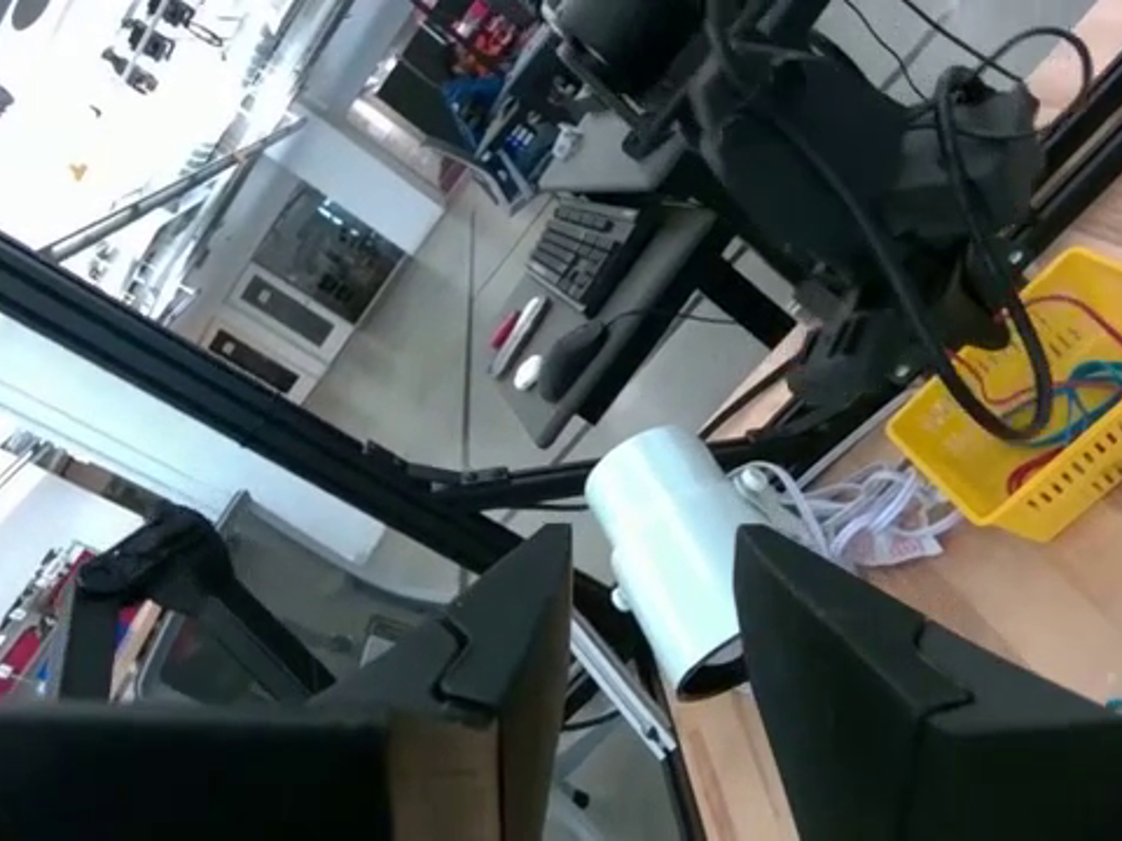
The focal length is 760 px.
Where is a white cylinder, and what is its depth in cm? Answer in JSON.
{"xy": [667, 505], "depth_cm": 47.1}
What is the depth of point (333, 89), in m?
4.662
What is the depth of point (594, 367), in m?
0.924
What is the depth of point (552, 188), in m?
1.299
